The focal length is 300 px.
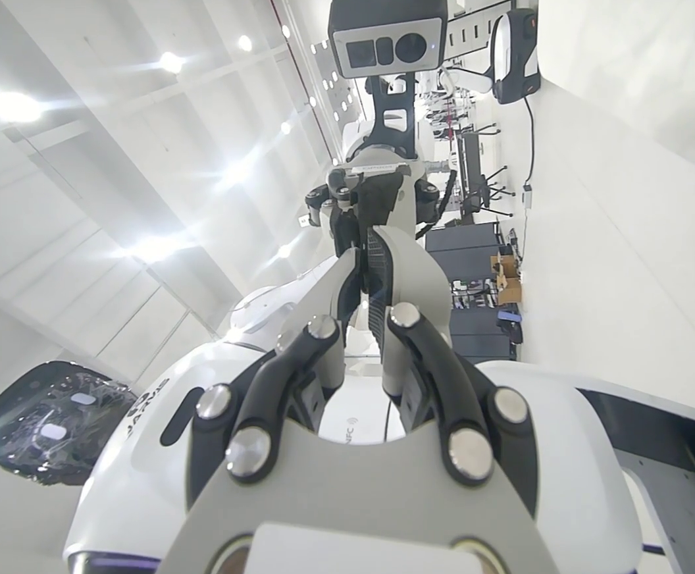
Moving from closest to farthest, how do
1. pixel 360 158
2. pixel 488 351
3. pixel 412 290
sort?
pixel 412 290 → pixel 360 158 → pixel 488 351

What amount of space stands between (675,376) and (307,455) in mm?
1866

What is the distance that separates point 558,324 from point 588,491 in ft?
10.13

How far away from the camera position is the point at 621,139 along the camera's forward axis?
4.245 feet

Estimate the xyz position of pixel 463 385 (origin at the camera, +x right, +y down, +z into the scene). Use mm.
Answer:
(28, 22, 72)

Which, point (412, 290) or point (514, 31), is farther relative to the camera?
point (514, 31)

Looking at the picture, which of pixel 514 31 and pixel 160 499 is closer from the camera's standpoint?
pixel 160 499

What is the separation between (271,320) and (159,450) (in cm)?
23.4

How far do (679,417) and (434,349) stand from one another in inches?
18.03

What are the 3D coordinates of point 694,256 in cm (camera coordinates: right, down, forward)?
(129.1, -11.8, 100.6)

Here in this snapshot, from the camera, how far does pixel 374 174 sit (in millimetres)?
195

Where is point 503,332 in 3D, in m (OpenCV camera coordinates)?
(2.361, 0.646, 4.395)

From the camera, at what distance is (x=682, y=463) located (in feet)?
1.37

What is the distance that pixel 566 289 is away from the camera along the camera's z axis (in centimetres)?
236.6

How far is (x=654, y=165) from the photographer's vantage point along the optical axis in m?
1.11

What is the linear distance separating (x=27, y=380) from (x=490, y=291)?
15.003ft

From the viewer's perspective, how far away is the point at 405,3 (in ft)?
0.44

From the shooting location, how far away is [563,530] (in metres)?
0.23

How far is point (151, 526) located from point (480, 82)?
10.781ft

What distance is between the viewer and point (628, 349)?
62.18 inches

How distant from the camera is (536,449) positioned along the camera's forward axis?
6.6 centimetres

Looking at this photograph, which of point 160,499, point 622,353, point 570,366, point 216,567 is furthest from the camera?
point 570,366

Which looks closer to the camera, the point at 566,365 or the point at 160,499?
the point at 160,499
